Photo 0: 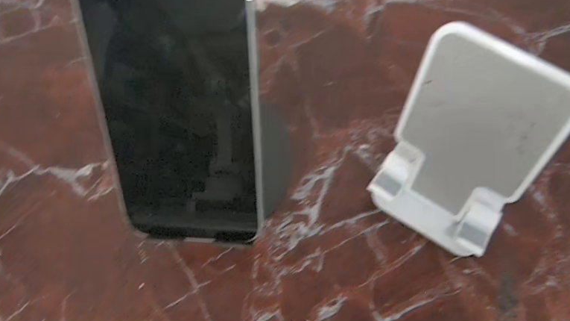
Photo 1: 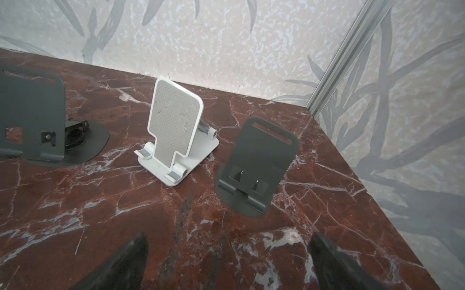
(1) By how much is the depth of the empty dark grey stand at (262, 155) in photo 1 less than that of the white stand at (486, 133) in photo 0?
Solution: 5.7 cm
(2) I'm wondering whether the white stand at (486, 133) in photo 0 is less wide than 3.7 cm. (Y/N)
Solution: N
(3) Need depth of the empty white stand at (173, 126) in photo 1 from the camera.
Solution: 18.6 cm
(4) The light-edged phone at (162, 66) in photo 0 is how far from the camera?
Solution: 21.0 cm
